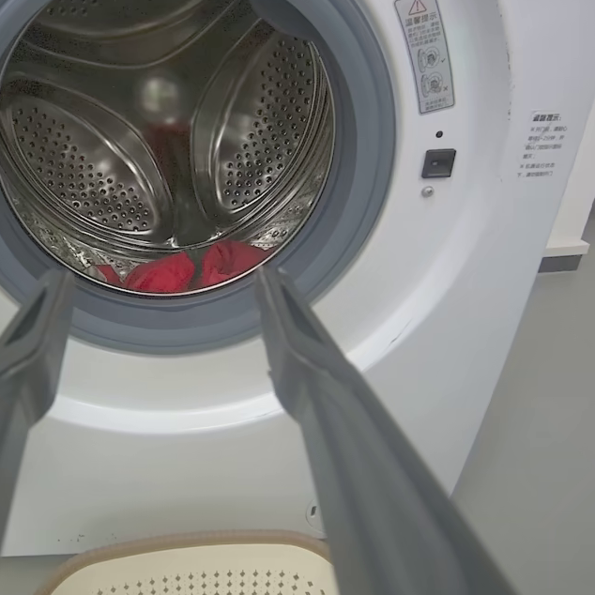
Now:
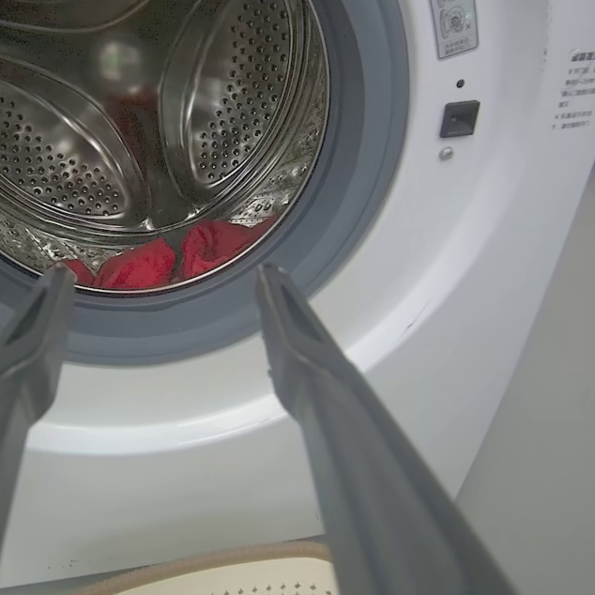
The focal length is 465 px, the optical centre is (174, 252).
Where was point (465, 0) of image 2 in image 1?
[443, 68]
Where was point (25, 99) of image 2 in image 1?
[74, 122]
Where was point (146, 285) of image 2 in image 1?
[168, 290]
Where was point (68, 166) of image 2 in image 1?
[106, 184]
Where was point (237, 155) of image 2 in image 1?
[260, 185]
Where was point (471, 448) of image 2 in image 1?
[454, 466]
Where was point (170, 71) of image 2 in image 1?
[203, 107]
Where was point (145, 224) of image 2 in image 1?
[171, 242]
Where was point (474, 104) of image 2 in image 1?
[451, 152]
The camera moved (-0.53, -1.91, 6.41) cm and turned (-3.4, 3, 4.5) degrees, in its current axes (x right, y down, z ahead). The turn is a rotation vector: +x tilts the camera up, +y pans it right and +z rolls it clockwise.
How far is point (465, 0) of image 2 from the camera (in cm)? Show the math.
Match in image 1: (443, 68)
Lens distortion: too large to triangulate
Depth by eye ≈ 25.9 cm
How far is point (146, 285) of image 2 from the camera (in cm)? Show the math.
Match in image 1: (168, 290)
Lens distortion: small
With the camera's turn undone = (168, 290) rotated by (3.4, -3, -4.5) degrees = (146, 264)
Parallax in y = 264 - 285 = -21 px
Pixels from centre = 264 - 252 = 12 px
Depth = (focal length · move down - pixels from centre · move ahead) / parallax = (465 · (-1.91) - 12 · 6.41) / (-21) = (-888.15 - 76.92) / (-21) = -965.07 / (-21) = 46.0 cm
